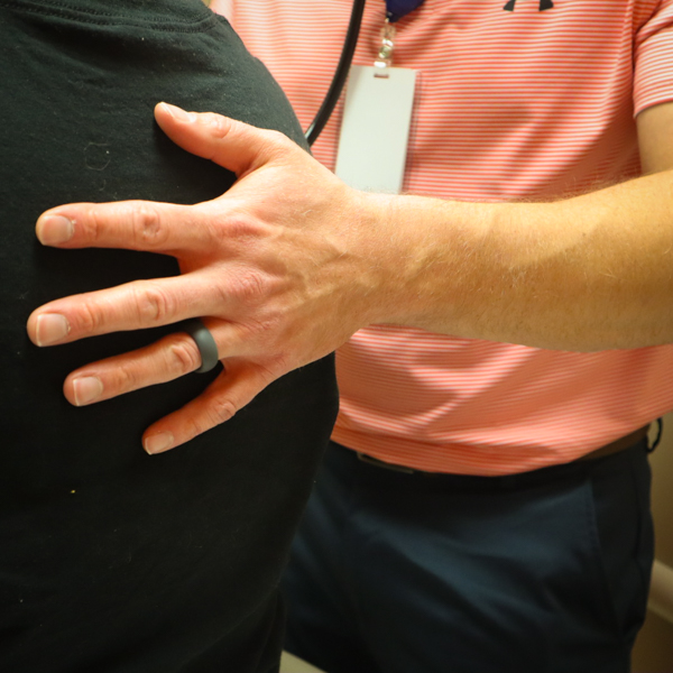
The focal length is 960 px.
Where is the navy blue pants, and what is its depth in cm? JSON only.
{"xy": [472, 569], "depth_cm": 69.5}
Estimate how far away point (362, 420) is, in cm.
71.2
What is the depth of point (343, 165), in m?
0.68
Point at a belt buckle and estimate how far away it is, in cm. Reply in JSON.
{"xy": [383, 463], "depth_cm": 72.2}
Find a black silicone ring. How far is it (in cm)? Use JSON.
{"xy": [203, 344], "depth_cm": 44.7}
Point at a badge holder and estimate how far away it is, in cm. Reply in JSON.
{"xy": [376, 122], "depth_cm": 67.0}
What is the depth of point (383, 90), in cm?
66.9
